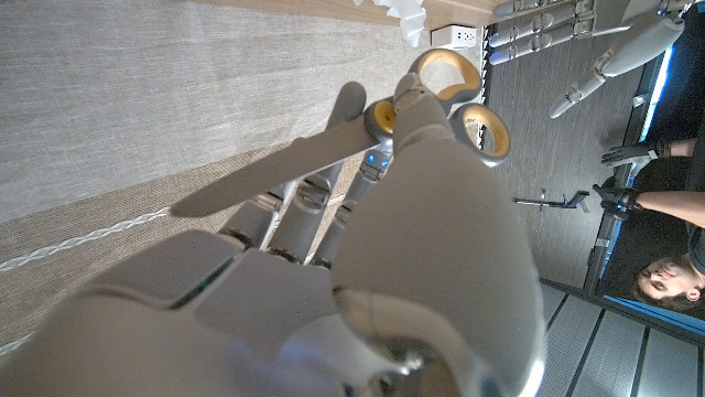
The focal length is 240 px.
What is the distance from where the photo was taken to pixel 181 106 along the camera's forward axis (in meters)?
0.425

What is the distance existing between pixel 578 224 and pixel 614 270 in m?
0.331

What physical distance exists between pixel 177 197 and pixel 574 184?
7.170 ft

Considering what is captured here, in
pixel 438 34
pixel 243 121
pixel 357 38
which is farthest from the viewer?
pixel 438 34

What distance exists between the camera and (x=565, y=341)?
1551 mm

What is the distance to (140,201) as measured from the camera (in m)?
0.418

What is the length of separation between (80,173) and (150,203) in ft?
0.295

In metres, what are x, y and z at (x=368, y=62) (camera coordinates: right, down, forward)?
(0.030, -0.347, 0.634)

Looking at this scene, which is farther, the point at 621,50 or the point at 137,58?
the point at 137,58

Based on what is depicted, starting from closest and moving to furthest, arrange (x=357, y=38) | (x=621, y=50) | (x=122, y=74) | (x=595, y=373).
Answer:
(x=621, y=50), (x=122, y=74), (x=357, y=38), (x=595, y=373)

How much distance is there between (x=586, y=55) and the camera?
1418mm

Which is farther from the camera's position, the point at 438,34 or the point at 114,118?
the point at 438,34

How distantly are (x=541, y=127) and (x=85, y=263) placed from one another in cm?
218.9

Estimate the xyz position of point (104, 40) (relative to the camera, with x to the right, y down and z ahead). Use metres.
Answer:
(-0.367, -0.224, 0.356)

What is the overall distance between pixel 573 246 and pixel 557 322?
52.4 centimetres

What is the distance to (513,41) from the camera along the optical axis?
337mm

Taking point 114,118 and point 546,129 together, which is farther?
point 546,129

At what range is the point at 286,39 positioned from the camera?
50.2 centimetres

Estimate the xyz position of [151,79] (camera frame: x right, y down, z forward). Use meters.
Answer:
(-0.331, -0.190, 0.395)

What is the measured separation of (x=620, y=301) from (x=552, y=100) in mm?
1332

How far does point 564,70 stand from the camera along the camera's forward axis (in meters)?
1.493

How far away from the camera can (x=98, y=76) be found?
360 millimetres

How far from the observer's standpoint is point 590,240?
5.636 feet
